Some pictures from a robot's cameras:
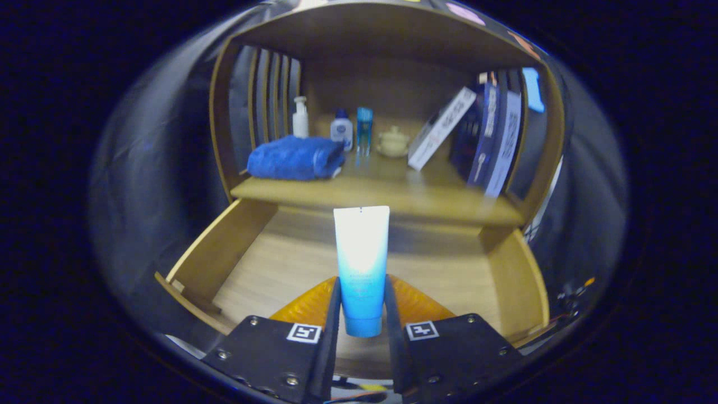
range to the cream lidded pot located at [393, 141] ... 0.396 m
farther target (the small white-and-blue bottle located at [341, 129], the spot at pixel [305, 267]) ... the small white-and-blue bottle located at [341, 129]
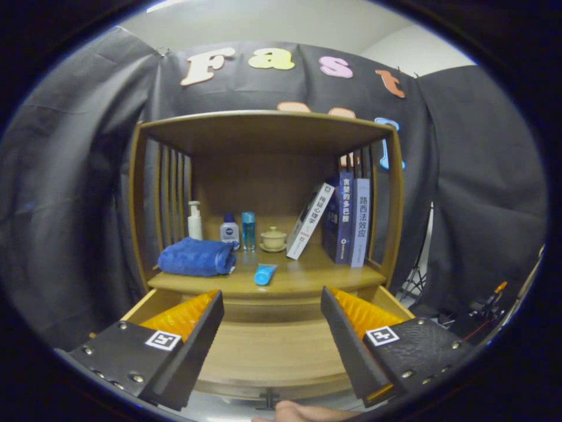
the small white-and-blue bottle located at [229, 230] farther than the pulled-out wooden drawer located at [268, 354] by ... 0.319 m
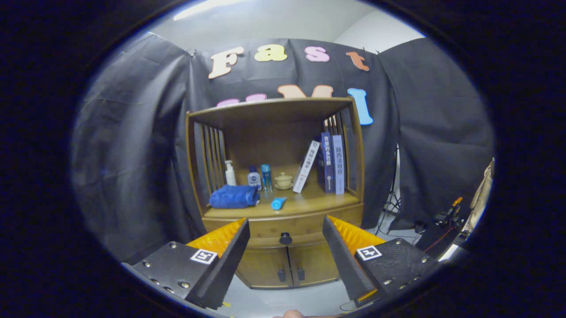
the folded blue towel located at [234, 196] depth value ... 0.463 m
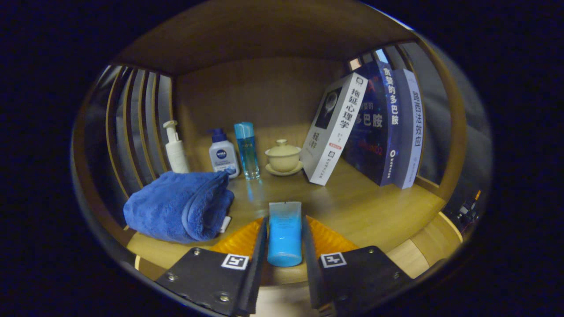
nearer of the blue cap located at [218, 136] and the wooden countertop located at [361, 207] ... the wooden countertop
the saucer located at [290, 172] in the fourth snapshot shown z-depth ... 0.289 m
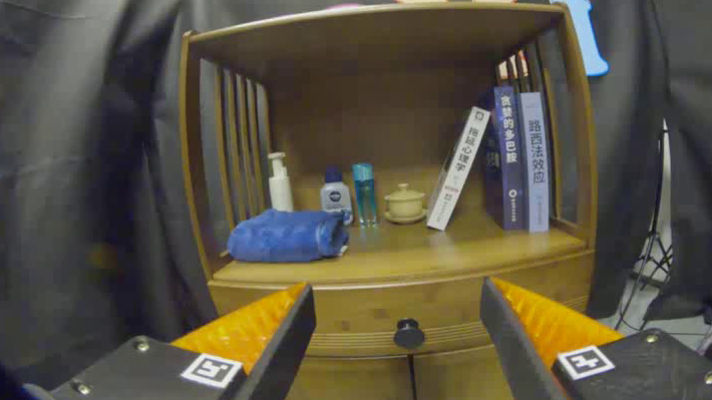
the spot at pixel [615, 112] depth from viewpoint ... 0.695 m
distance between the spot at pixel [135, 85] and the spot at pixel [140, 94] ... 0.034 m
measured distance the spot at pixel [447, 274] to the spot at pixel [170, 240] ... 0.752 m
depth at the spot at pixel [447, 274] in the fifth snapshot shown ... 0.406 m
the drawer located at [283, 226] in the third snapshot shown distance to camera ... 0.405 m
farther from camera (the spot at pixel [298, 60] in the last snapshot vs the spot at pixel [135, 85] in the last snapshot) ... the spot at pixel [135, 85] in the last snapshot
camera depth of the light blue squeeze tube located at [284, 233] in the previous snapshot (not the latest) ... 0.108 m
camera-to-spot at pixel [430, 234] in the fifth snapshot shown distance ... 0.571 m
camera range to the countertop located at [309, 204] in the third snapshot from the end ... 0.471 m
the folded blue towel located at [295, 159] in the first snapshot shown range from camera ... 0.259 m
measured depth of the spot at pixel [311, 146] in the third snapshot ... 0.579 m
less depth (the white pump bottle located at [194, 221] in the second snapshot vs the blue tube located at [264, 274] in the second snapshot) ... the blue tube
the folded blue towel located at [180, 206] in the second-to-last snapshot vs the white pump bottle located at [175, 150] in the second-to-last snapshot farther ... the white pump bottle
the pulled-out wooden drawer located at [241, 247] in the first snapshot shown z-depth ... 0.277 m
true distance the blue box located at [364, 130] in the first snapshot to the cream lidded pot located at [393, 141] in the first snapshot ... 0.076 m
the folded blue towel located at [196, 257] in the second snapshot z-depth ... 0.360 m
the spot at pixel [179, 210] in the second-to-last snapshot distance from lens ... 0.103 m
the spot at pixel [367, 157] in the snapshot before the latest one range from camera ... 0.259 m
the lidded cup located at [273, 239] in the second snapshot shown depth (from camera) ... 0.556 m
